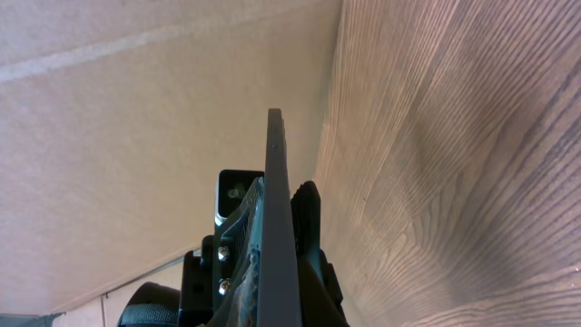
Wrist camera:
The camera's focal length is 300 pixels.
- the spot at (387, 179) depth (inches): 17.5
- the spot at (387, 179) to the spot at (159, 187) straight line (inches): 14.8
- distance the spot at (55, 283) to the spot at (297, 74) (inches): 24.3
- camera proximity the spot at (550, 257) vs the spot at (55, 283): spot at (550, 257)
